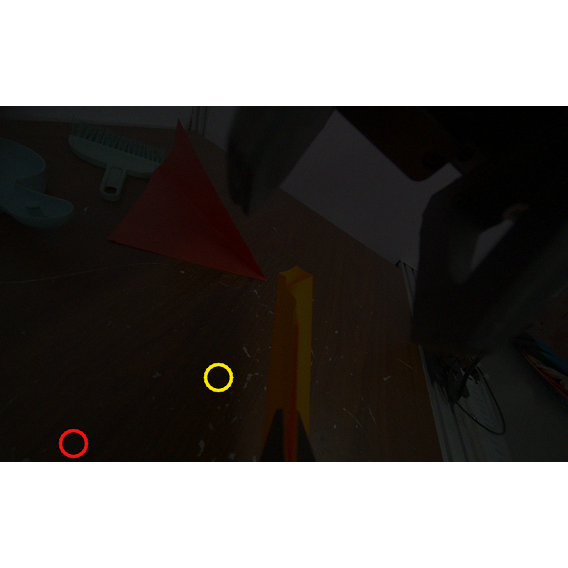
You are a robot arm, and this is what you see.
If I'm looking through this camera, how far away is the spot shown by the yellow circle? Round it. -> 18 centimetres
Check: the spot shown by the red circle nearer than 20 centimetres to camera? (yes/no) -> yes
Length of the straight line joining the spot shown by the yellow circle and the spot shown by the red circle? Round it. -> 9 centimetres
